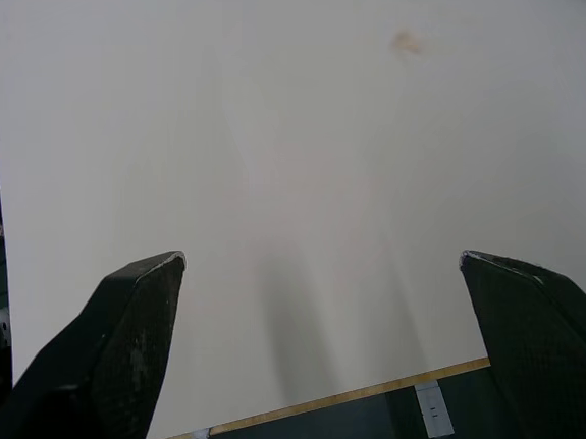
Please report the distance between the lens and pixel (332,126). 6.1 in
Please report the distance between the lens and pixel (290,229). 6.0 in
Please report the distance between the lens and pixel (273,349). 5.7 in
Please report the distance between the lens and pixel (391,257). 5.5 in
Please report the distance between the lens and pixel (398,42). 6.1 in
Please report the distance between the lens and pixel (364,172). 5.9 in
